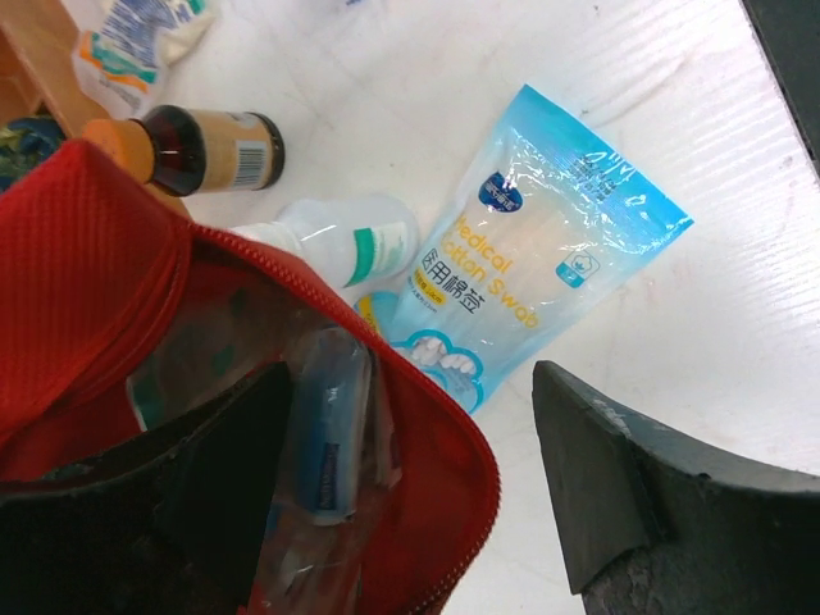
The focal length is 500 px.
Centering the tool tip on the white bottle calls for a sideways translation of 1.0 inches left.
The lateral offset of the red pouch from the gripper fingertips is 2.1 inches left.
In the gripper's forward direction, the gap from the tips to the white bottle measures 3.3 inches.
